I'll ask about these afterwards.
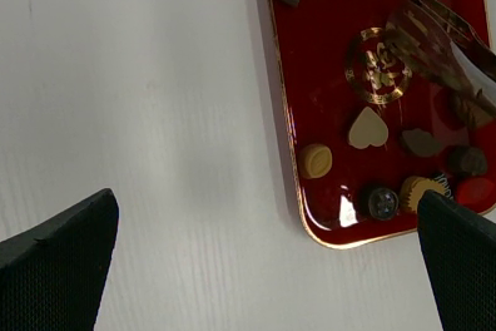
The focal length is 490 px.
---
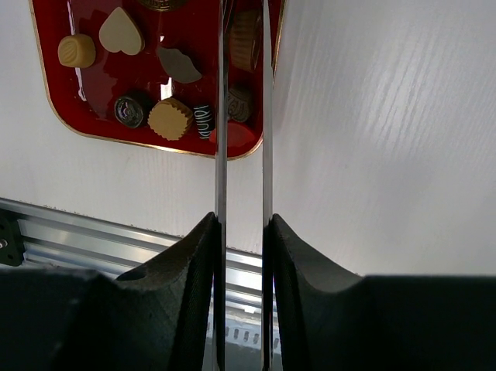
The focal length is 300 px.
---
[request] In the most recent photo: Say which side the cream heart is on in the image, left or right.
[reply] left
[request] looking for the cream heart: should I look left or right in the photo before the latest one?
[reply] right
